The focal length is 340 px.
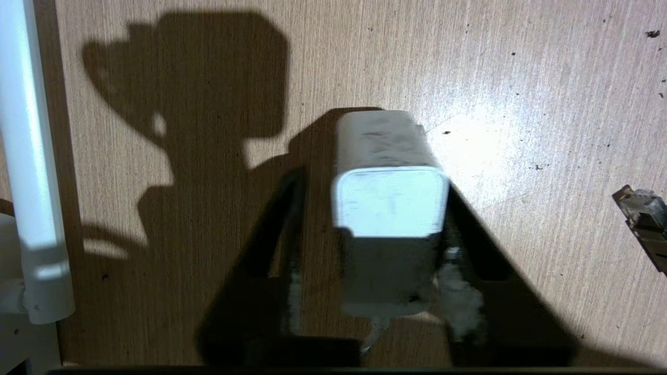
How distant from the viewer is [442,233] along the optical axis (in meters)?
0.098

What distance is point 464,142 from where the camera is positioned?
0.139m

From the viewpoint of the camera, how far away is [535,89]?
133 mm

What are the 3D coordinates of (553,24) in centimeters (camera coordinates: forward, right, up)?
(12.7, 8.3, 6.4)

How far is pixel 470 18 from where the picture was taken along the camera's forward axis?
0.420 ft

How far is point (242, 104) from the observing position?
0.139 m

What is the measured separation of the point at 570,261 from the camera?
0.150 meters

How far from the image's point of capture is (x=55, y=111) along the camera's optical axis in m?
0.143

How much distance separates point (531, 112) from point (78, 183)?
197mm

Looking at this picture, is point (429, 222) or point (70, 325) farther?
point (70, 325)

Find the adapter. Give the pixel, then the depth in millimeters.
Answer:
(391, 200), 93 millimeters

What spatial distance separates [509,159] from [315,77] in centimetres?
8.7

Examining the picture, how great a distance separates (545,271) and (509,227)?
2.8 centimetres

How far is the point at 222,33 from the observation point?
0.436 ft

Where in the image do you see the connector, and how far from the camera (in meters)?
(643, 213), 0.135 meters

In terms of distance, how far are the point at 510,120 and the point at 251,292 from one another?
0.394 feet

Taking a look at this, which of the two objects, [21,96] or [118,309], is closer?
[21,96]

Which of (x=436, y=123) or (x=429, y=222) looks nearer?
(x=429, y=222)

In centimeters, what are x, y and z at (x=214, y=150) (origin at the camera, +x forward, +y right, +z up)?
(14.4, -5.1, 1.8)
